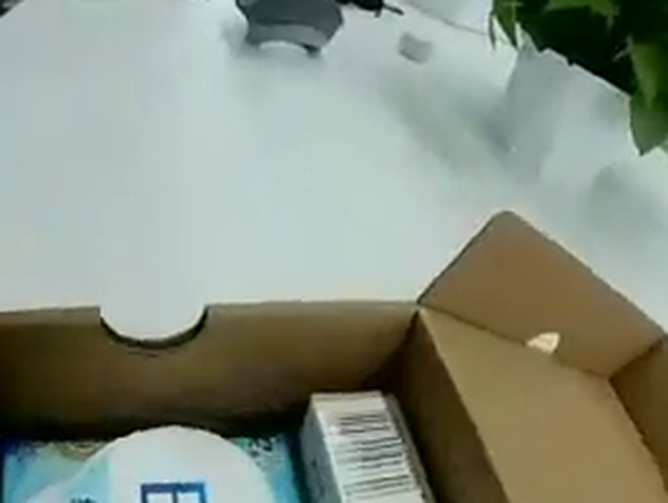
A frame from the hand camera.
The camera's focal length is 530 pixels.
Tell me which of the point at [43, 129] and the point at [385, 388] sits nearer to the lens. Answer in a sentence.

In the depth comparison of the point at [43, 129] and the point at [385, 388], the closer one is the point at [385, 388].

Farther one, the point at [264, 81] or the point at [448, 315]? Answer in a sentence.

Of the two, the point at [264, 81] and the point at [448, 315], the farther is the point at [264, 81].

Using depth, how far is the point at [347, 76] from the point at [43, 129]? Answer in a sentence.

Going straight from the point at [347, 76] to the point at [43, 129] covers 34.3 centimetres.

